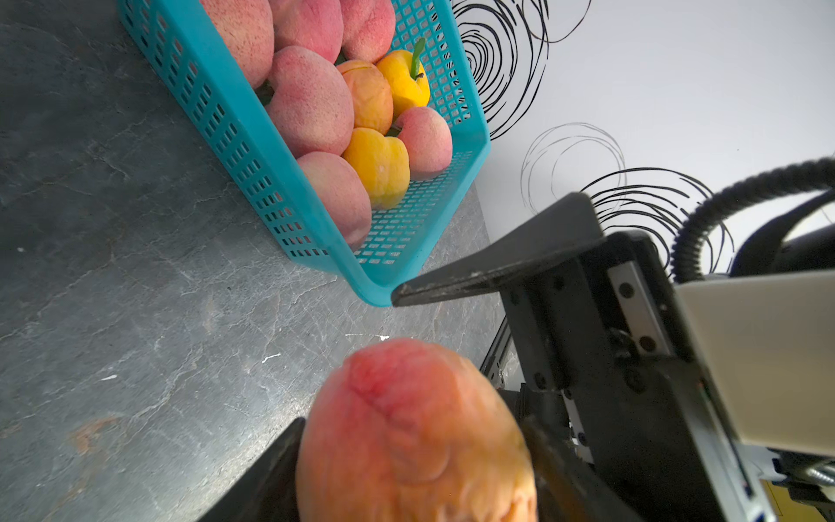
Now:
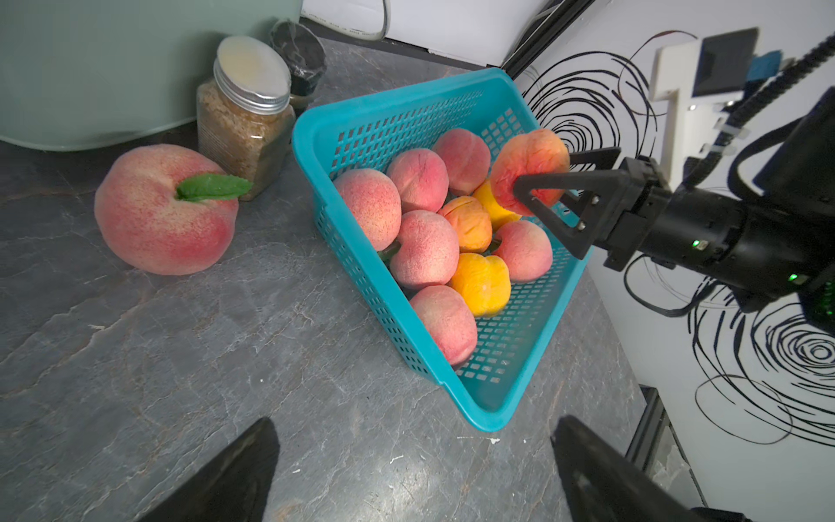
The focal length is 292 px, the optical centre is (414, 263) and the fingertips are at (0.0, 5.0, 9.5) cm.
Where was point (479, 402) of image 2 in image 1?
[372, 278]
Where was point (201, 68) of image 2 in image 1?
out of view
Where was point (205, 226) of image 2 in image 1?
out of view
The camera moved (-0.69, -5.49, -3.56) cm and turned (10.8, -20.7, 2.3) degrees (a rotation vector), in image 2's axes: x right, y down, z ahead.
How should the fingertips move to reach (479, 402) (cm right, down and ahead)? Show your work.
Match in image 1: (372, 278)
Lens distortion: small, but non-square pixels can throw off triangulation
Estimated depth ≈ 23.7 cm
Right of the camera ≈ 5.3 cm
Down from the camera ≈ 10.5 cm
Offset = (right, down, depth) - fingertips = (5.3, 10.5, 23.7) - (0.0, 5.0, 9.5) = (5.3, 5.5, 14.2) cm
Is that point where the fingertips would close? no
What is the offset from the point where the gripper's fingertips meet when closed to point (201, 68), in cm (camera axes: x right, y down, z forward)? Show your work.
Match in image 1: out of view, so can't triangulate
Estimated depth ≈ 20.7 cm
Right of the camera ≈ -15.1 cm
Down from the camera ≈ -13.0 cm
Offset = (right, down, depth) - fingertips = (-15.1, -13.0, 20.7) - (0.0, 5.0, 9.5) = (-15.1, -18.0, 11.2) cm
Is that point where the fingertips would close? no
